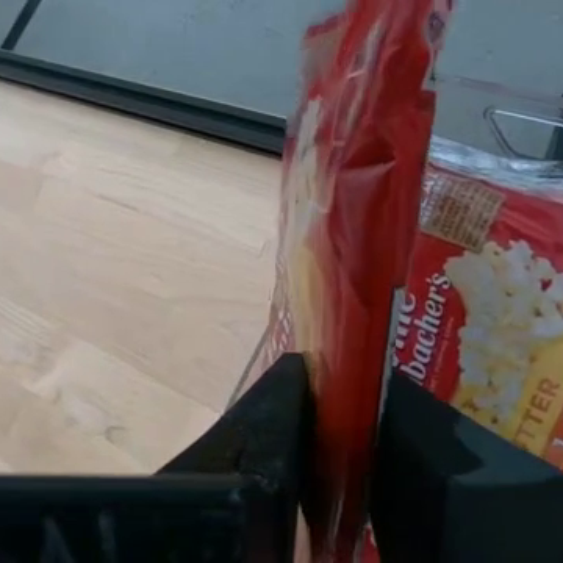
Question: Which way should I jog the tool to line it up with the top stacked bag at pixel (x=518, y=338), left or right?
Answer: Right, I think.

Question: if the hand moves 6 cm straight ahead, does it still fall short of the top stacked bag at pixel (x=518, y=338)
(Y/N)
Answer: N

